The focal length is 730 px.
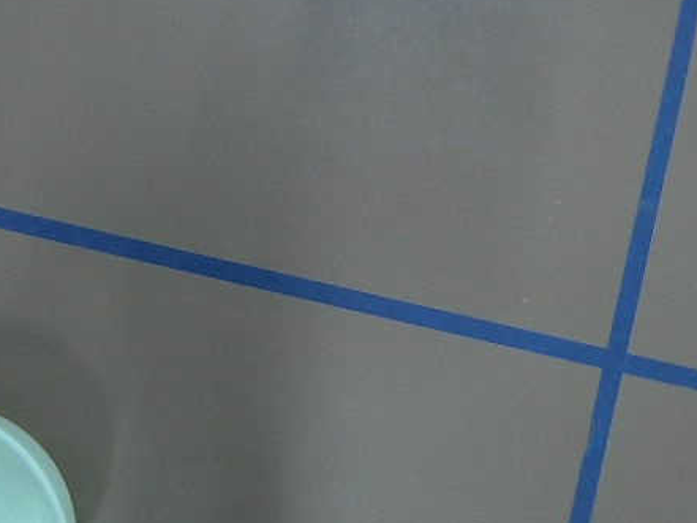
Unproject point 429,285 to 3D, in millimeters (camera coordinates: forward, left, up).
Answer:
(363, -40, -12)

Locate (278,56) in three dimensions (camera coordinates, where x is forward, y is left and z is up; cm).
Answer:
(35.9, 3.5, 10.3)

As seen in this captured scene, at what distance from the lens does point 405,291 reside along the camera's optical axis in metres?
0.362

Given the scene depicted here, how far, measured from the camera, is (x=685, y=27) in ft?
1.209

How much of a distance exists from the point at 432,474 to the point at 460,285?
0.093 m

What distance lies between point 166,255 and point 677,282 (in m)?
0.253

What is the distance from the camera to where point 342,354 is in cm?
36.1

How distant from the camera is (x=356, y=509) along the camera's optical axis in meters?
0.361

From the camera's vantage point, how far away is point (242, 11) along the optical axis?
35.8 cm

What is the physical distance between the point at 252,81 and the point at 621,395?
0.240 m

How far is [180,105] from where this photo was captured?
0.356 metres

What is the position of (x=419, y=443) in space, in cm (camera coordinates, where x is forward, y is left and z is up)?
(36.3, -3.5, -8.9)

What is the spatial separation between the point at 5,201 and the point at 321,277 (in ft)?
0.526

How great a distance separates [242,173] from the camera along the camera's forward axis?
358 mm

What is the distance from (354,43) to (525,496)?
0.783 ft

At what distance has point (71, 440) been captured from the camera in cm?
35.5

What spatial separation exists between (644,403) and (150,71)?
294 mm

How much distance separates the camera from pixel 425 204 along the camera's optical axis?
36.2 centimetres
